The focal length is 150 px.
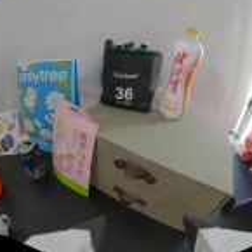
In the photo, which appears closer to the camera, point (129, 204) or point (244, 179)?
point (129, 204)

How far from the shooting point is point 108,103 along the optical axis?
0.378 m

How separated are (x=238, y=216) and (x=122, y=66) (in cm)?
50.6

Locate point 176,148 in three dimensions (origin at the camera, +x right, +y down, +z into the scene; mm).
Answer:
(93, 41, 269)

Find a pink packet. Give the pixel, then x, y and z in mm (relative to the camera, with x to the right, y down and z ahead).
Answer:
(75, 150), at (-108, 49, 308)

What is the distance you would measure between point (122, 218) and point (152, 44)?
48.8 centimetres

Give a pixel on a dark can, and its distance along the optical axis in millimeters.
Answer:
(33, 159), 313 millimeters

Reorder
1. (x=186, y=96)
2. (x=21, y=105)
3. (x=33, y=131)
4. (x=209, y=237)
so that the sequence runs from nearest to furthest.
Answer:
(x=209, y=237)
(x=186, y=96)
(x=21, y=105)
(x=33, y=131)

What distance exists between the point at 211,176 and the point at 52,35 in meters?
0.504

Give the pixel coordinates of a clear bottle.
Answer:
(181, 75)

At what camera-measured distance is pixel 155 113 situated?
1.249 feet

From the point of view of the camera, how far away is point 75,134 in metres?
0.299

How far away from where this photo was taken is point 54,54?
366 millimetres

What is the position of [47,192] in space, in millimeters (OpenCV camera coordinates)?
(-207, 162, 327)

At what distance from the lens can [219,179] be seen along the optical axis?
0.678 feet

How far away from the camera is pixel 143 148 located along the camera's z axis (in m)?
0.259

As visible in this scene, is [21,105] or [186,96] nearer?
[186,96]

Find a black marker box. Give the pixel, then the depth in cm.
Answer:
[129, 77], 32.7 cm

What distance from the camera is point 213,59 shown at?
0.481 meters

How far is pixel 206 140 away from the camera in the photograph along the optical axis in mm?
310

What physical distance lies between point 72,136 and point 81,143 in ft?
0.087
